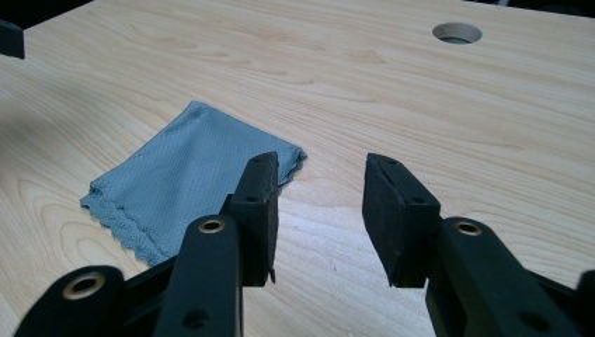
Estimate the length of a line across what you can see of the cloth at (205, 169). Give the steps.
Actual size ≈ 12.7 cm
Endpoints: (117, 239), (256, 129)
Size in the image = √((256 − 117)² + (239 − 129)²) = 177 px
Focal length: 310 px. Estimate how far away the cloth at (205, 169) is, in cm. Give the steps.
Depth = focal length × actual size ÷ size in the image = 310 × 12.7 ÷ 177 = 22.2 cm
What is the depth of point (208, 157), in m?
0.241
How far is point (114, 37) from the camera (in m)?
0.405
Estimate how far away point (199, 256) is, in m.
0.063
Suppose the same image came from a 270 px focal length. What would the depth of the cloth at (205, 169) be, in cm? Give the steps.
Depth = focal length × actual size ÷ size in the image = 270 × 12.7 ÷ 177 = 19.4 cm
